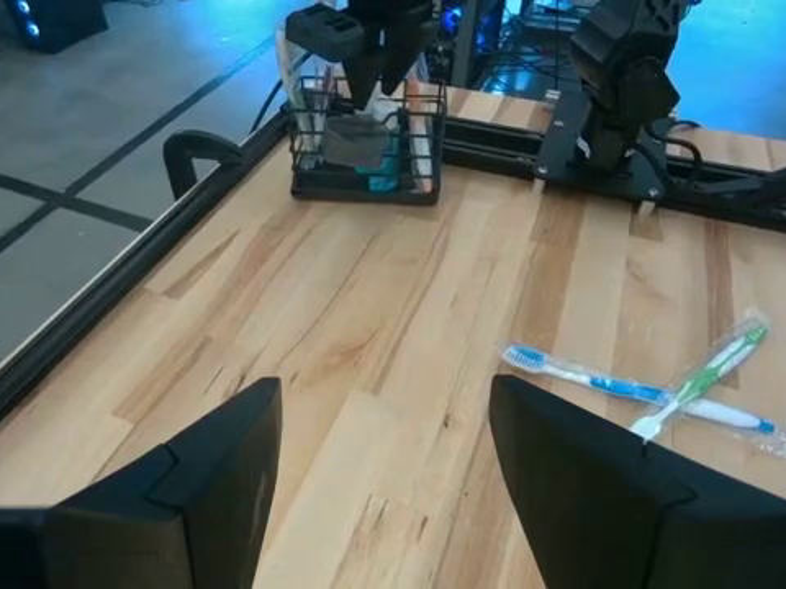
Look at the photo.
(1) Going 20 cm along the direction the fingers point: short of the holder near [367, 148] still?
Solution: yes
